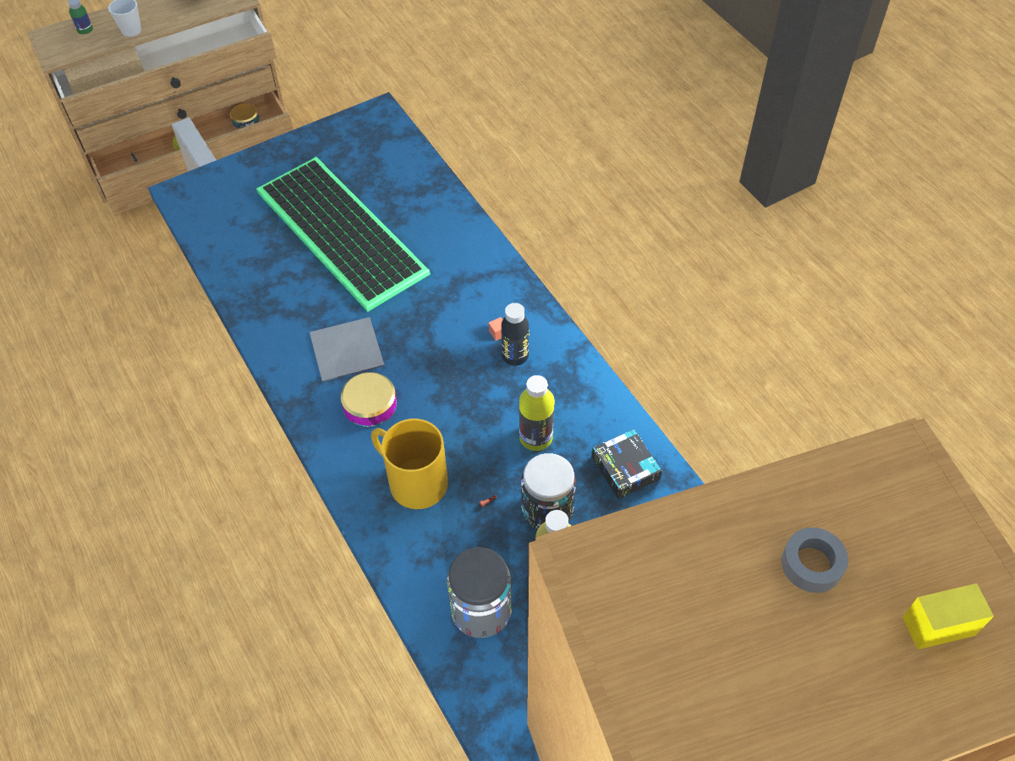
The real-world distance between the box seen at column 626, row 463 and the spot at pixel column 993, row 116 is approximately 8.2 feet.
The nearer to the camera, of the bottle seen at column 514, row 335 and the jar seen at column 480, row 592, is the jar.
The distance from the camera to the spot at pixel column 165, row 282 comes out to 10.0 feet.
Looking at the box seen at column 626, row 463 and the spot at pixel column 845, row 674, what sits nearer the lens is the spot at pixel column 845, row 674.
The distance from the camera to the spot at pixel column 507, row 259 comes out to 6.1 feet.
